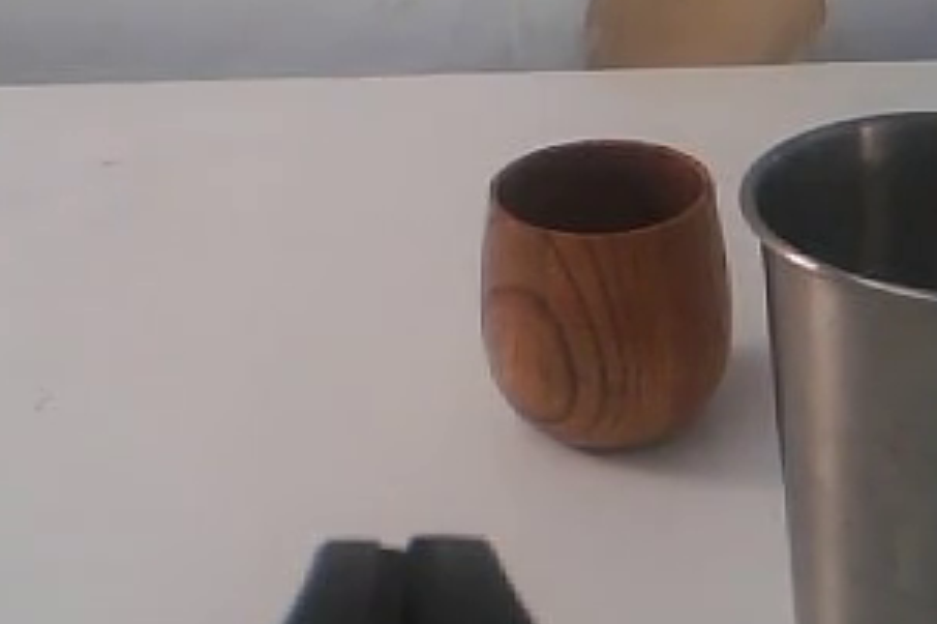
Is the breadth of the small cup at (606,302) smaller than 17 centimetres?

yes

